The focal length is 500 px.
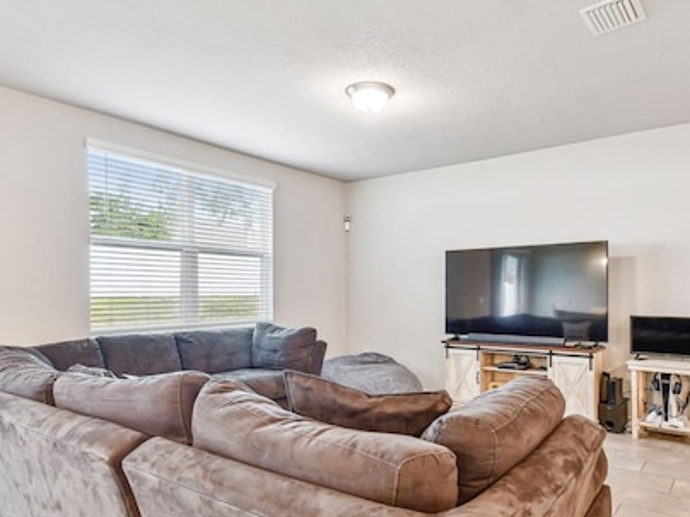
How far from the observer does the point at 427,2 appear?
95.1 inches

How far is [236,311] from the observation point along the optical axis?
5071mm

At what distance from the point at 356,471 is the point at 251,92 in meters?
3.00

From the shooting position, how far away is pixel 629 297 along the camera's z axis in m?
4.18

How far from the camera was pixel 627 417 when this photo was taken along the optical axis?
3.92 metres

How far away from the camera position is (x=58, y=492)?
1.75 meters

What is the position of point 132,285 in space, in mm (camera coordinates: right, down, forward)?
(-1749, 241, 4282)

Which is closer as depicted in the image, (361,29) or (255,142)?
(361,29)

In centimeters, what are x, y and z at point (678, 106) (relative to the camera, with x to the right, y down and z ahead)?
(249, -113, 360)

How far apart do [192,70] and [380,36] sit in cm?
124

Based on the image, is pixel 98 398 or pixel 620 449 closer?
pixel 98 398

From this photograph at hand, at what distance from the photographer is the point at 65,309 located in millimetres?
3867

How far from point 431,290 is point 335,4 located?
3.57 m

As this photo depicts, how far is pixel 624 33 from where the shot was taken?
261cm

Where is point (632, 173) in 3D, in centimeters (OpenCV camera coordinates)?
(252, -74, 422)

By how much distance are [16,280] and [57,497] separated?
2.35 metres

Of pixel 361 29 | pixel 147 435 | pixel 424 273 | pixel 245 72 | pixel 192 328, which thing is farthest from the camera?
pixel 424 273

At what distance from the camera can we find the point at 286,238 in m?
5.57

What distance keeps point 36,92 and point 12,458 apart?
2717 millimetres

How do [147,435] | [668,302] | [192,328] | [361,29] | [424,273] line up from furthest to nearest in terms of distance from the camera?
1. [424,273]
2. [192,328]
3. [668,302]
4. [361,29]
5. [147,435]

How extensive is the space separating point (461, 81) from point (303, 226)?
290 cm

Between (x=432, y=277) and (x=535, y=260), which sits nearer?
(x=535, y=260)

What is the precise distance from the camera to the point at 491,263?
478cm
